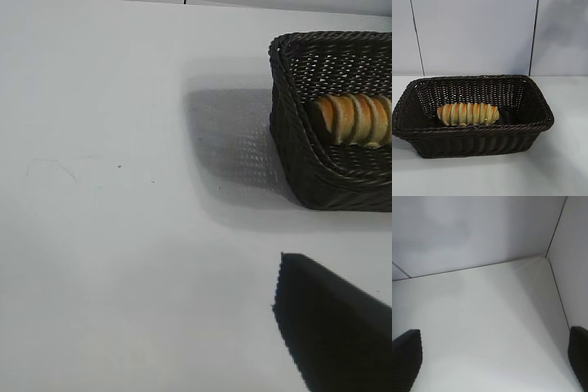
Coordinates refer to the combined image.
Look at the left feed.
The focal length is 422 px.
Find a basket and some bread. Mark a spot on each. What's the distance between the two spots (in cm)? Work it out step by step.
Basket: at (294, 156), depth ≈ 44.5 cm
Bread: at (354, 118), depth ≈ 49.2 cm
Offset in the image plane ≈ 9.8 cm
Depth offset = 49.2 - 44.5 = 4.7 cm
Distance = sqrt(offset in the image plane^2 + depth offset^2) = sqrt(9.8^2 + 4.7^2) = 10.9 cm
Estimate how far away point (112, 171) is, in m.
0.485
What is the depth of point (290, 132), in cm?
43.9
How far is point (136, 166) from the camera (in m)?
0.491
